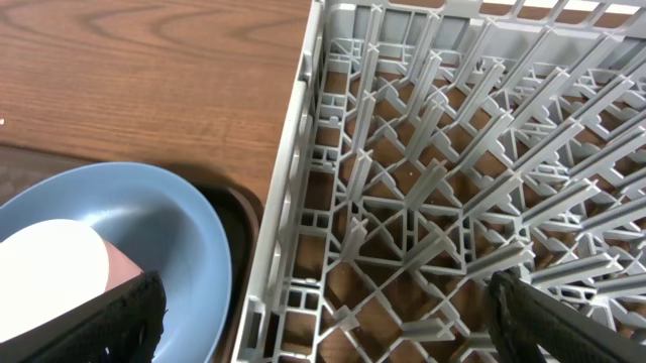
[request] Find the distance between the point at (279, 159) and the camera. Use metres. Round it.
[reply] 0.22 metres.
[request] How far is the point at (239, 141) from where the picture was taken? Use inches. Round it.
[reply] 13 inches.
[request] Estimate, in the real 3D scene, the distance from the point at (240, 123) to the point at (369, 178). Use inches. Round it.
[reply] 6 inches.
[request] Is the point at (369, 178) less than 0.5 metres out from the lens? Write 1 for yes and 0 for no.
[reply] 1
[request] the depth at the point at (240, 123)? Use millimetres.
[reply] 350 millimetres.
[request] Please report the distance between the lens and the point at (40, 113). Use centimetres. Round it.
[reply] 35 centimetres.
